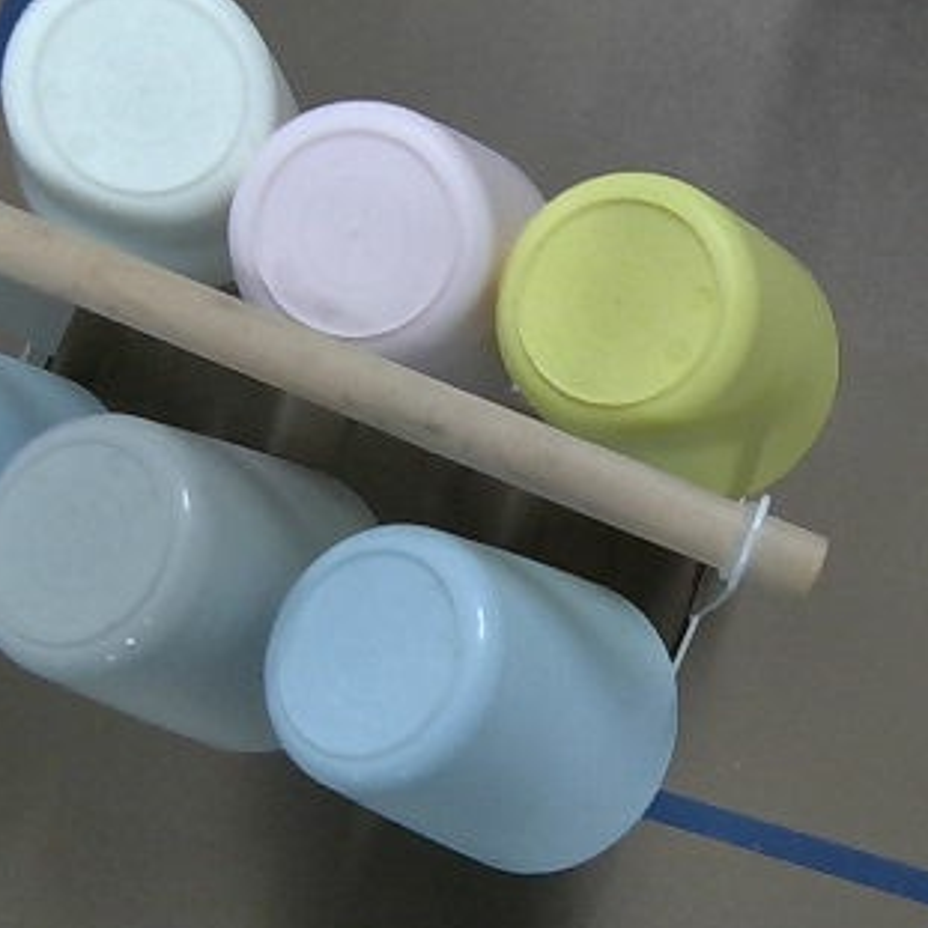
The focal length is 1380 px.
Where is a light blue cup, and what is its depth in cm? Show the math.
Location: (484, 696)
Edges: (418, 830), (526, 558)
Size in pixels = √((526 − 418)² + (830 − 558)²) = 293 px
Actual size ≈ 6.3 cm
Depth = focal length × actual size / size in pixels = 1380 × 6.3 / 293 = 29.7 cm
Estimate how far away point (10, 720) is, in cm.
43.8
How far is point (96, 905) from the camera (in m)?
0.430
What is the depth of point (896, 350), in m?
0.446
